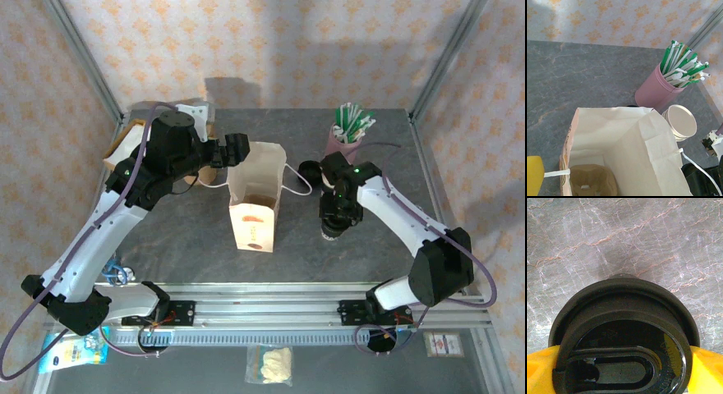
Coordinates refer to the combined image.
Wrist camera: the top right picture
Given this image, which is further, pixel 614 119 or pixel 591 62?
pixel 591 62

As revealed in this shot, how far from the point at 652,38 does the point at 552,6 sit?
41.0 cm

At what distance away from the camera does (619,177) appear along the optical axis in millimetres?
382

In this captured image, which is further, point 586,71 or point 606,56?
point 606,56

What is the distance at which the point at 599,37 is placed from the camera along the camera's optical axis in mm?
658

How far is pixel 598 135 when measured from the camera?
33.1cm

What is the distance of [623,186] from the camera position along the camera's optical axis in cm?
36.7

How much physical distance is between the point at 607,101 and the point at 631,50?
285mm

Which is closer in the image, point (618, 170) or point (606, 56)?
point (618, 170)

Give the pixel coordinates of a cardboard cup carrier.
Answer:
[590, 187]

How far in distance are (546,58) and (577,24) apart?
0.485 feet

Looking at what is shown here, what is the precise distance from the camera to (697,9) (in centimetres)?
70.1

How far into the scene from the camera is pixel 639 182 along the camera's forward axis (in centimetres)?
31.3

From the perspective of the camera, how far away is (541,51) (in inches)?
22.15

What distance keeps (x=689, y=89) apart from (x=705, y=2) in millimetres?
345

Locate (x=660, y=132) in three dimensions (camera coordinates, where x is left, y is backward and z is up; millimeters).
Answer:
(-53, -265, -51)

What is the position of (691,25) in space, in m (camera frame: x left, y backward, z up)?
(-0.290, -0.773, 0.314)

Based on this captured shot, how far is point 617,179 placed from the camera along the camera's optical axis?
39.0 cm
